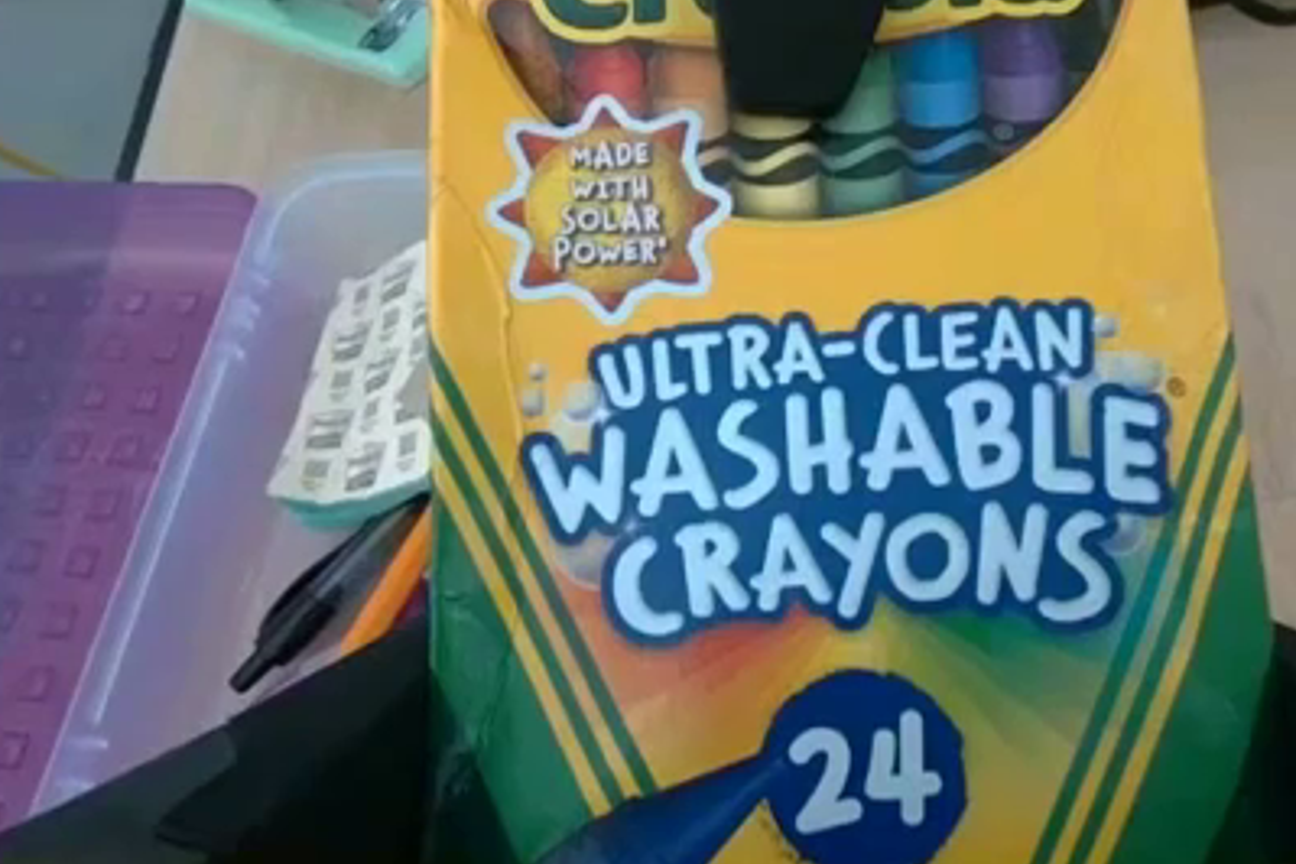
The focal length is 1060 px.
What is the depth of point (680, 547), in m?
0.09
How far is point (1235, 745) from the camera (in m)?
0.08
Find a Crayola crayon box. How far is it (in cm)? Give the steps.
Location: (855, 628)
Endpoints: (436, 441), (1234, 401)
Apparent span = sqrt((1234 - 436)**2 + (441 - 401)**2) = 799 px
Real span ~ 6.8 cm
Depth = focal length * real span / apparent span = 1060 * 6.8 / 799 = 9.0 cm
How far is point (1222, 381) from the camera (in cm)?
8.9
